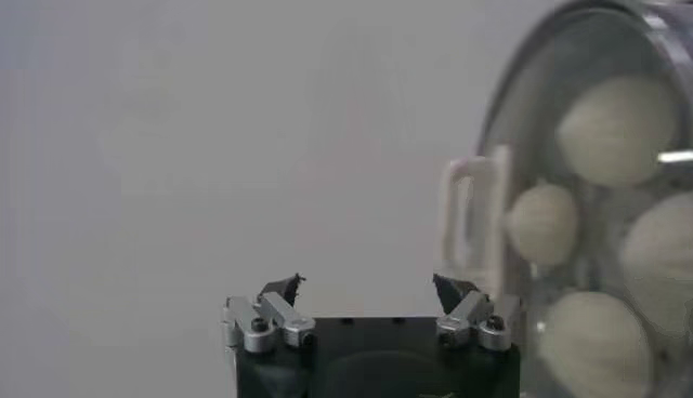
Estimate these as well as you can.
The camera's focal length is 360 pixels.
Which is nearer to us in this shot, point [29, 302] or point [557, 65]?
Answer:
Point [557, 65]
Which is nearer to us in this shot, point [357, 339] or point [630, 349]?
Answer:
Point [357, 339]
Could you check if point [474, 111] is closer to the camera than 20 centimeters? Yes or no?
Answer:
No
From this vantage point, how far off is point [349, 91]?
Answer:
Around 54.7 centimeters
Please tell me the depth of point [247, 253] as seen from the camera.
Answer:
Around 54.6 centimeters
